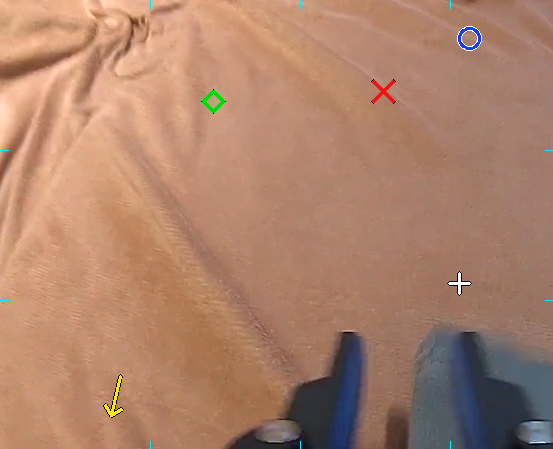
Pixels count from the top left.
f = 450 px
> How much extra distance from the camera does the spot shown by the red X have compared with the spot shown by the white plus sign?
~6.7 cm
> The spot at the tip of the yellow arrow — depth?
~17.2 cm
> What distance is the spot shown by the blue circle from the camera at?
~27.4 cm
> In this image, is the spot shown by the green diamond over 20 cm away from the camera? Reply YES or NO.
YES
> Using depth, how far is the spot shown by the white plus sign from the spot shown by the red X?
~12.7 cm
